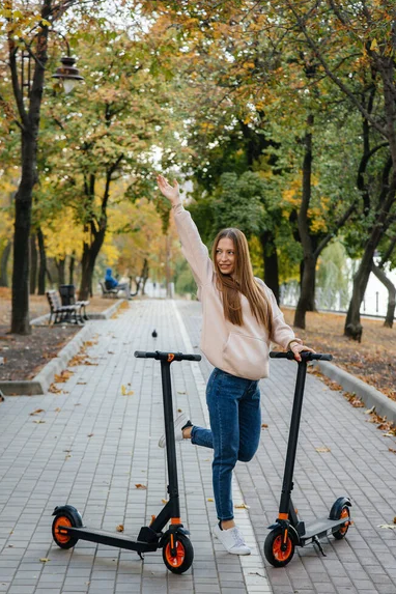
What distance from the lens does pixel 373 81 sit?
18.0 metres

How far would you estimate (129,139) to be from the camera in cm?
3074

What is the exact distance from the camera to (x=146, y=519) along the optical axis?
250 inches

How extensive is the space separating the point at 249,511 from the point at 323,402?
5554 mm

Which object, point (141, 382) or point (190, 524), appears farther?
point (141, 382)

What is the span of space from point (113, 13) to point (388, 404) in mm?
9434

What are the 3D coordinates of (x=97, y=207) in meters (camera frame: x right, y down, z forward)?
(-3.58, -3.19, 35.34)

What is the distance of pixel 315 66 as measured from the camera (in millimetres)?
17447

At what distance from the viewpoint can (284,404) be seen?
1181 cm

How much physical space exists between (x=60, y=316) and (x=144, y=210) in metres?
33.8

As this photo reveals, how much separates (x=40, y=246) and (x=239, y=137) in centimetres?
1435

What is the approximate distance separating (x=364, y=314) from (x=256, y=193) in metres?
16.9

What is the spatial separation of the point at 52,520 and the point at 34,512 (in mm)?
247

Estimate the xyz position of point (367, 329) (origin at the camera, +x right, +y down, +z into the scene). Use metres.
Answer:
(5.90, 1.12, 34.41)

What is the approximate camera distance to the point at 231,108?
1753 centimetres

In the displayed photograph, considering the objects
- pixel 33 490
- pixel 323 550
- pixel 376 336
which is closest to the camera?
pixel 323 550

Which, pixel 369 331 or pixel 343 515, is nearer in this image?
pixel 343 515

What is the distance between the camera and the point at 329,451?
29.3 feet

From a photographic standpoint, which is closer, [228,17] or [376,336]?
[228,17]

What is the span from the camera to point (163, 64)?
16.4 m

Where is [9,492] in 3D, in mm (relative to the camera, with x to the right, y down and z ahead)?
(-1346, 1402, 7076)

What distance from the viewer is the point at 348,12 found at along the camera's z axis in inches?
548

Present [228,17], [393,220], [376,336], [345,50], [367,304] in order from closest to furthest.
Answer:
[228,17] < [345,50] < [393,220] < [376,336] < [367,304]
